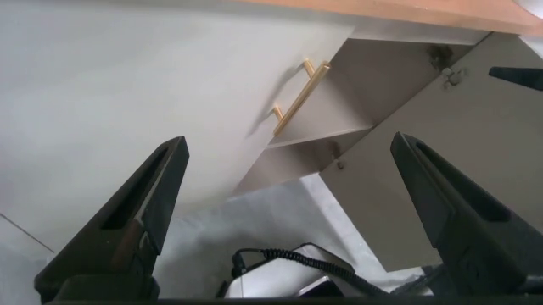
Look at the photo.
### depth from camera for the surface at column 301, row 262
About 688 millimeters.

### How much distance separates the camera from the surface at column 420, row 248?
About 770 millimeters.

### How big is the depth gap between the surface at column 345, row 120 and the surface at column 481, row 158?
About 138 millimeters.

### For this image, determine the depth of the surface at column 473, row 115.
About 564 millimeters.

